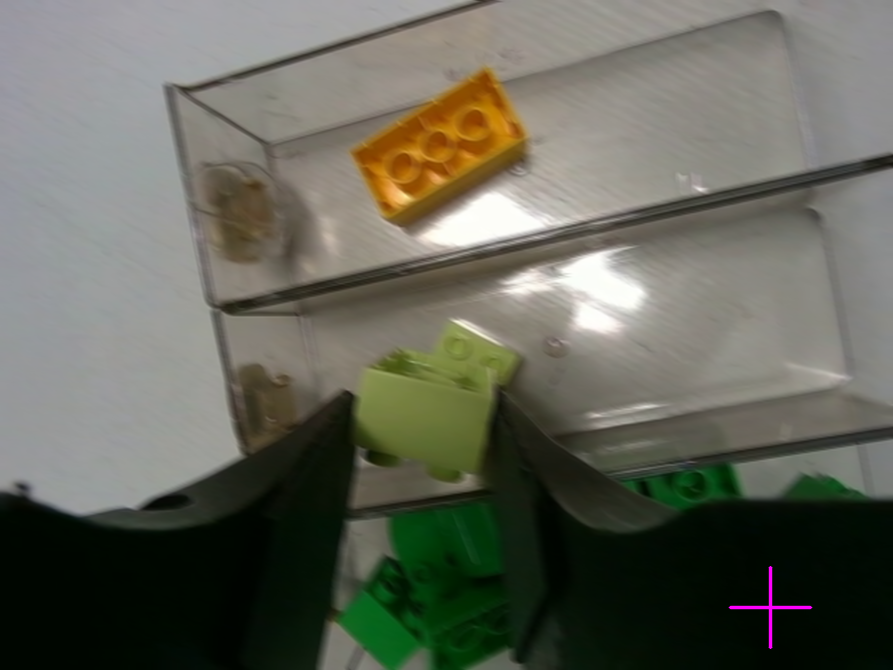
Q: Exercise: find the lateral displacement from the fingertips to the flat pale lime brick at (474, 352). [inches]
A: 0.7 inches right or so.
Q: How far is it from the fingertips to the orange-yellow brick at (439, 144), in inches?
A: Approximately 4.8 inches.
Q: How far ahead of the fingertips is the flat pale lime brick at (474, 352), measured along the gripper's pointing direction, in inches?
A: The flat pale lime brick at (474, 352) is 2.1 inches ahead.
